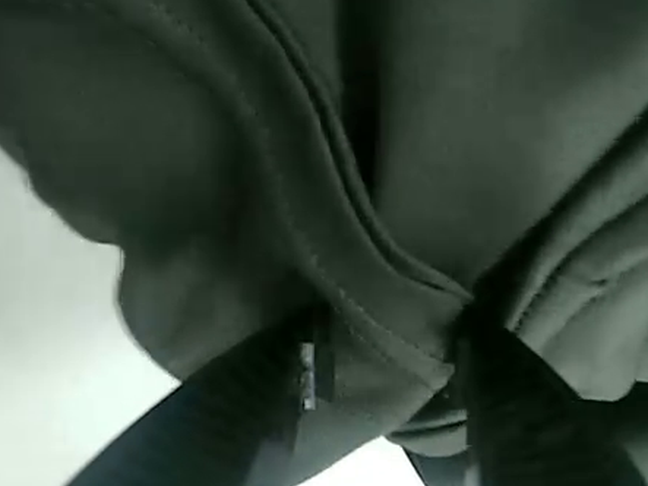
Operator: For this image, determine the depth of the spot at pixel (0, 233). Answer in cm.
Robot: Roughly 14.0 centimeters
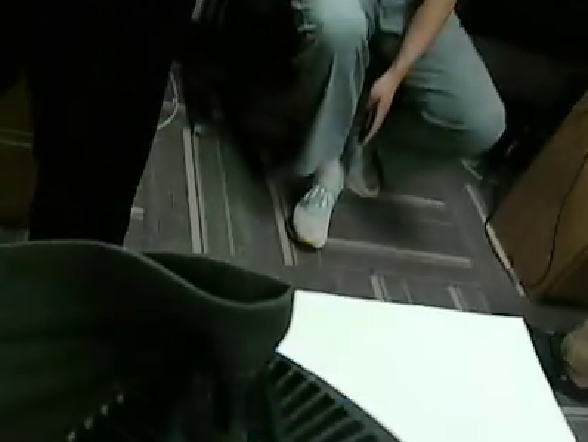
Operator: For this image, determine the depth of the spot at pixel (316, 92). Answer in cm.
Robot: Roughly 148.6 centimeters
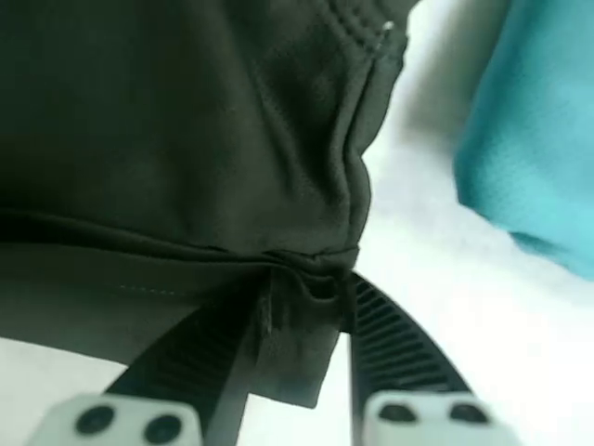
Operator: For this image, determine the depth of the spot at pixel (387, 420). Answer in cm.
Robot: Roughly 7.3 centimeters
